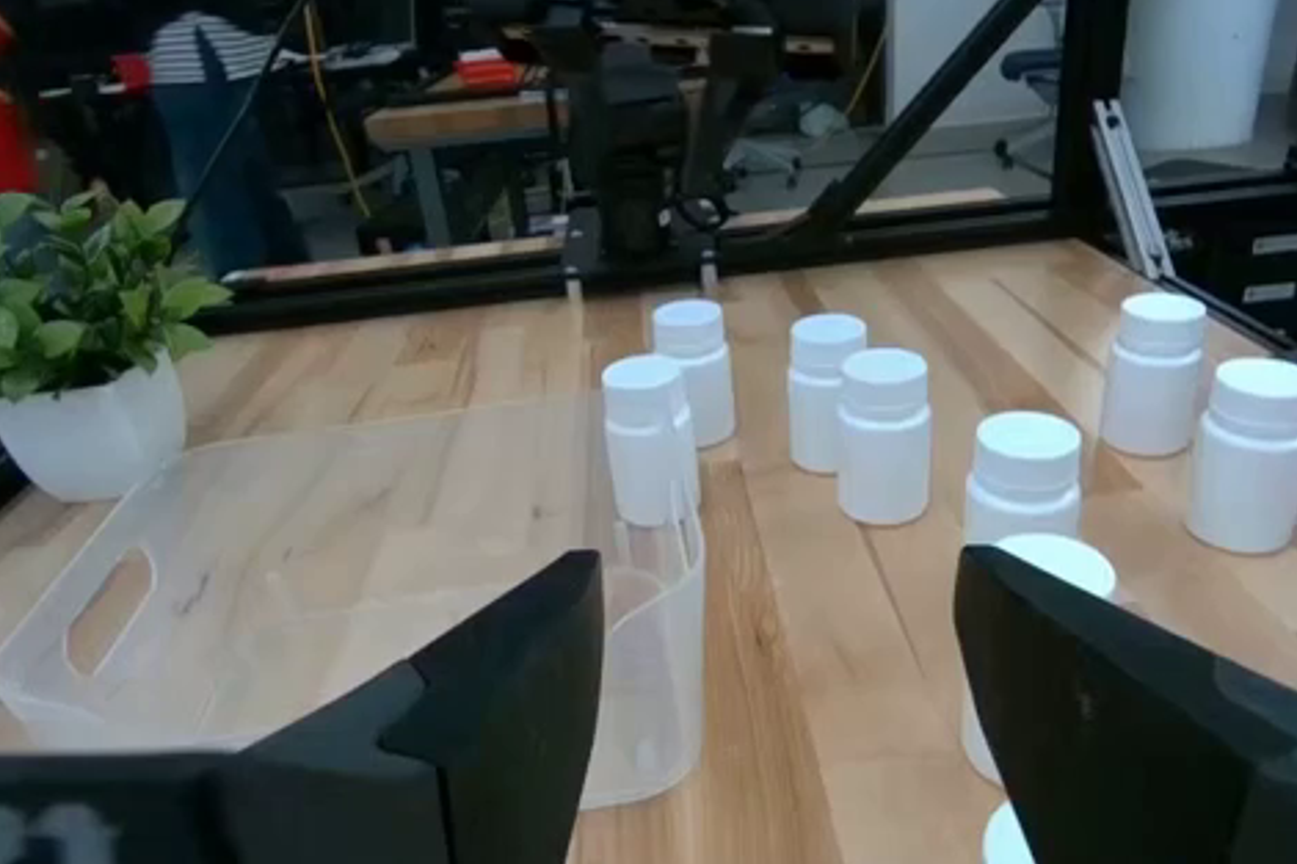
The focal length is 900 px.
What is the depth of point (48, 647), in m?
0.254
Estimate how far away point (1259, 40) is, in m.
3.948
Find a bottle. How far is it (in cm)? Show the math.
Position in the image: (1256, 434)
Endpoints: (1235, 549), (1273, 360)
Span in pixels = √((1273 - 1235)² + (549 - 360)²) = 193 px
Real span ≈ 7.6 cm
Depth = focal length · real span / span in pixels = 900 · 7.6 / 193 = 35.4 cm
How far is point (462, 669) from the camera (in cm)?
7.4
